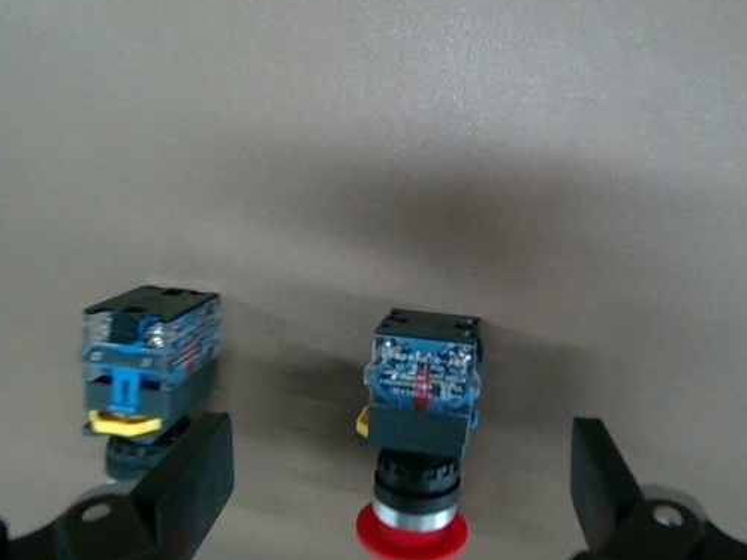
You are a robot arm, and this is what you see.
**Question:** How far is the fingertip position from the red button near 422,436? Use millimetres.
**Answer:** 22 millimeters.

